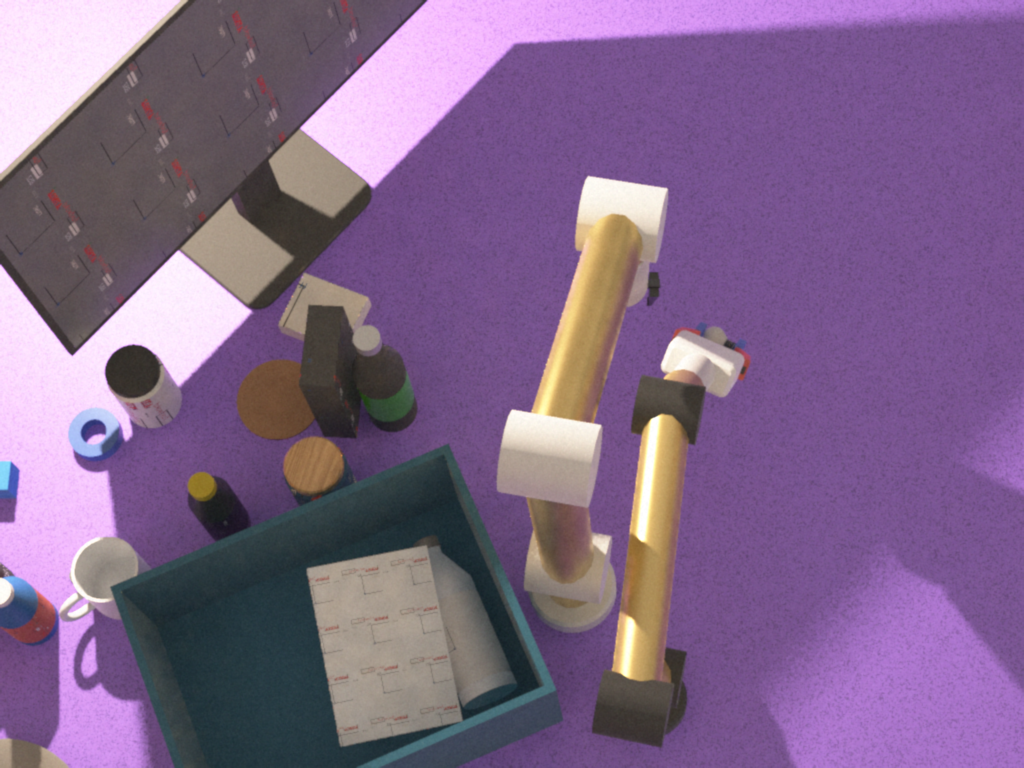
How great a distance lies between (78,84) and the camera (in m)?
2.56

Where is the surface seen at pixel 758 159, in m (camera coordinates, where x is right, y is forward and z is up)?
(0.308, 2.451, 0.280)

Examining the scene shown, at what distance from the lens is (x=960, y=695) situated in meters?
2.20

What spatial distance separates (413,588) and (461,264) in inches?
17.38

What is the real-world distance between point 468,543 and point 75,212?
0.59 m

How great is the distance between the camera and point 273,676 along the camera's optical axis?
7.416 feet

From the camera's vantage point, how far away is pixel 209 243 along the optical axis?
2.45m

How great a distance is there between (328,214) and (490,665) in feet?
2.05

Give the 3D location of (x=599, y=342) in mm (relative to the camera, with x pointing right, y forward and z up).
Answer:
(84, 1878, 40)

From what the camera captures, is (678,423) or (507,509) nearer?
(678,423)

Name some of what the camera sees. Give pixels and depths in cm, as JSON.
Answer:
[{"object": "monitor", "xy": [192, 157], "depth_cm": 220.9}, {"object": "jar", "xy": [143, 386], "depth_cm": 227.5}]

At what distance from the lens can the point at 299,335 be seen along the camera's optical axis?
2.39 meters

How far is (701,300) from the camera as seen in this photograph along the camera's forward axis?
2390 millimetres

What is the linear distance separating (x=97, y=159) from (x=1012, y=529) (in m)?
1.11

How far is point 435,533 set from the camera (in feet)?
7.57

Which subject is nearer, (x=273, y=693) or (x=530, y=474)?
(x=530, y=474)

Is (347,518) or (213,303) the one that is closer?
(347,518)

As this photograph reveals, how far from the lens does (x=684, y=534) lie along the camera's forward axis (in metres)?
2.29
